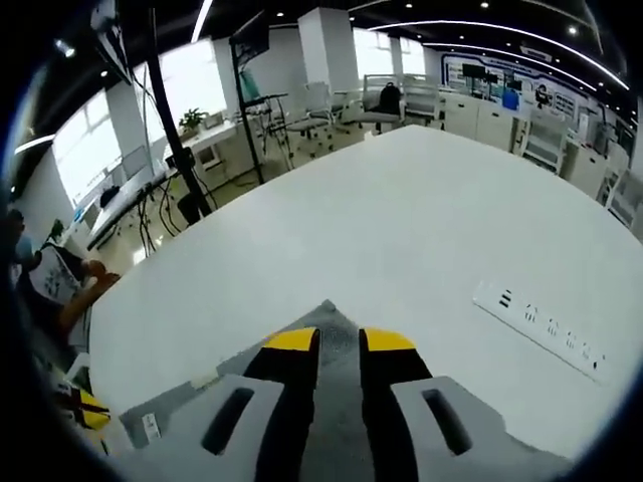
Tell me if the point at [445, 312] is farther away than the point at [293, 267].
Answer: No
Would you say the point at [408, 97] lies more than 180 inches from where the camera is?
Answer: No
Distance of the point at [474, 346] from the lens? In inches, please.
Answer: 6.0 inches
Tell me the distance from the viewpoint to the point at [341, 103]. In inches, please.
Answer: 113.9 inches
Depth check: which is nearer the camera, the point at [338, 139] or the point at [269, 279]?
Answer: The point at [269, 279]
